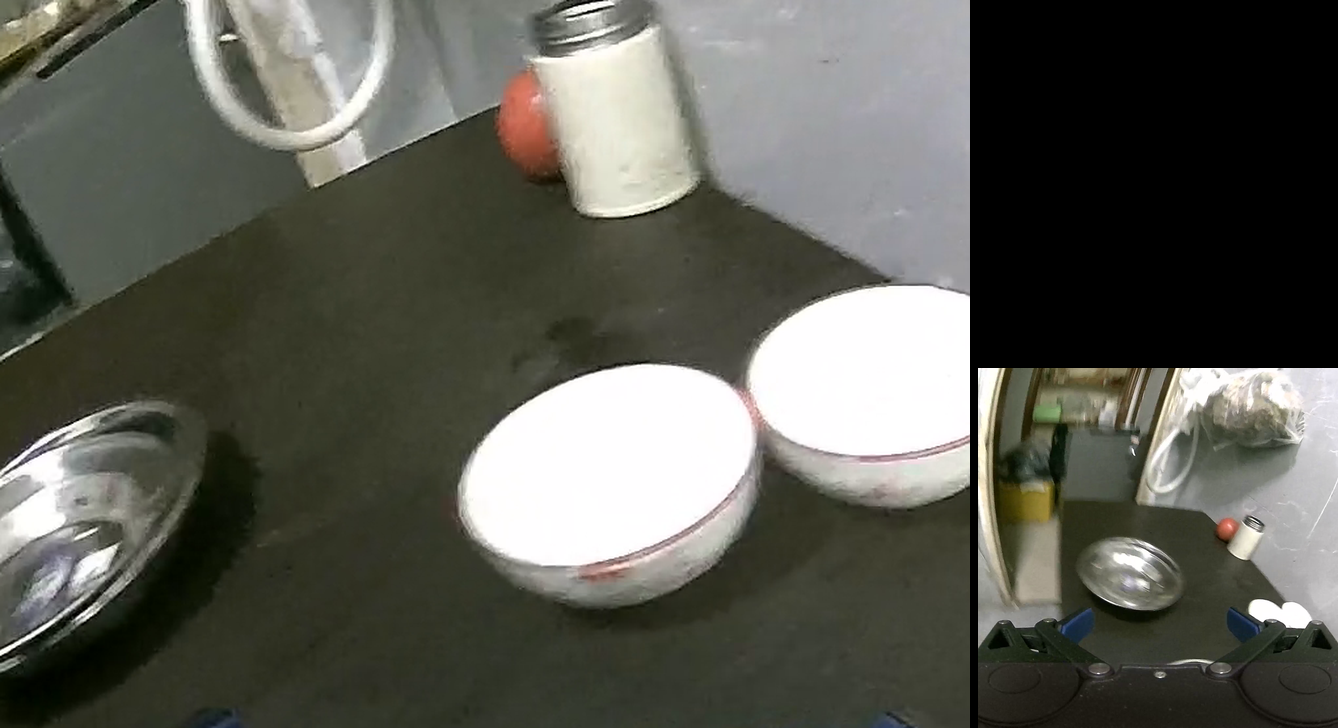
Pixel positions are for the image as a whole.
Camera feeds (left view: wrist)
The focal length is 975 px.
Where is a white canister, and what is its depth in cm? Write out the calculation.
Location: (619, 125)
Edge pixels: (551, 123), (679, 81)
Apparent span = sqrt((679 - 551)**2 + (123 - 81)**2) = 135 px
Real span ~ 6.6 cm
Distance = focal length * real span / apparent span = 975 * 6.6 / 135 = 47.7 cm
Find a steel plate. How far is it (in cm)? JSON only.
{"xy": [49, 565], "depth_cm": 38.1}
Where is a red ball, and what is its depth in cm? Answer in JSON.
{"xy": [527, 125], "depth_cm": 51.0}
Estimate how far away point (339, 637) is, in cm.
31.0
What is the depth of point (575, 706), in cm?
26.2
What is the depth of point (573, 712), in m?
0.260
